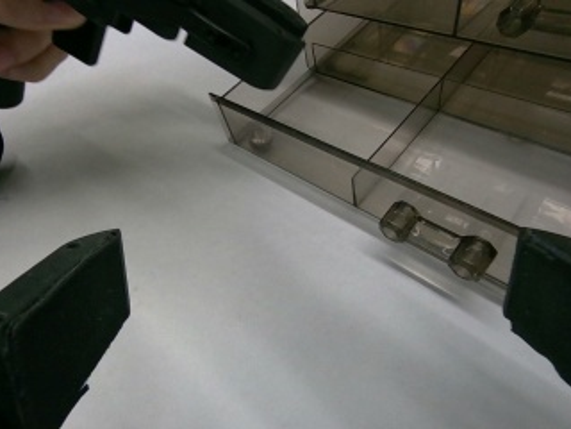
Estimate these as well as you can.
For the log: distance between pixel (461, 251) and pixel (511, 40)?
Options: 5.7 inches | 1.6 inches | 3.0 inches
3.0 inches

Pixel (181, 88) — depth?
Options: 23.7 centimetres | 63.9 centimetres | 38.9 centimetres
23.7 centimetres

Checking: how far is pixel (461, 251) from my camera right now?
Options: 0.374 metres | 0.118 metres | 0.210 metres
0.118 metres

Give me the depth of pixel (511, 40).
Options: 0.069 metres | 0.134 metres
0.134 metres

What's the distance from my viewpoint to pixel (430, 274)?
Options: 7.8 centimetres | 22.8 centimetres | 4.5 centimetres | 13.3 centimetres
13.3 centimetres

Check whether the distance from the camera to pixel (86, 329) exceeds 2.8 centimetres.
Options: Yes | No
Yes

